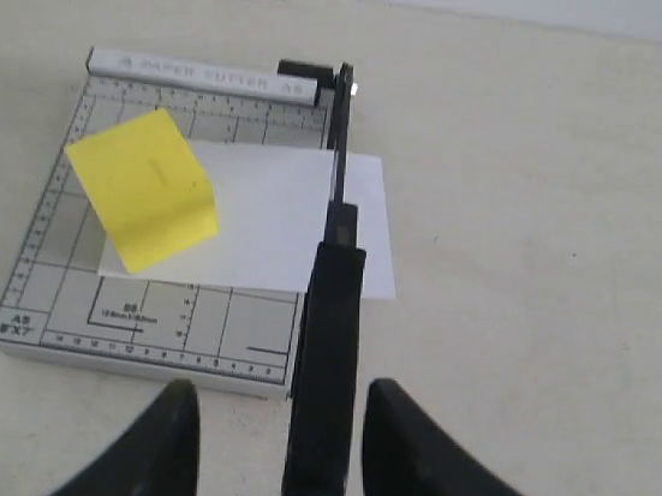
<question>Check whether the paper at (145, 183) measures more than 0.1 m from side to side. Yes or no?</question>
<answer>no</answer>
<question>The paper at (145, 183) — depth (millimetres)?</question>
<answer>~319 mm</answer>
